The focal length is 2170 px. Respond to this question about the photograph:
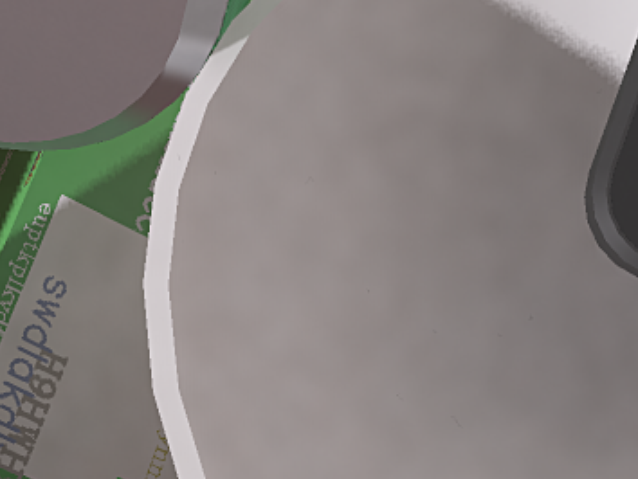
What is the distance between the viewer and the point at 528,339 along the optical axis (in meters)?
0.31

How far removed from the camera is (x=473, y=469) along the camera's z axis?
0.978 ft

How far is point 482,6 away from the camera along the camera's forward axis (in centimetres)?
31.9

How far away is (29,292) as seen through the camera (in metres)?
0.38

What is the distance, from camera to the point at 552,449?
11.92 inches
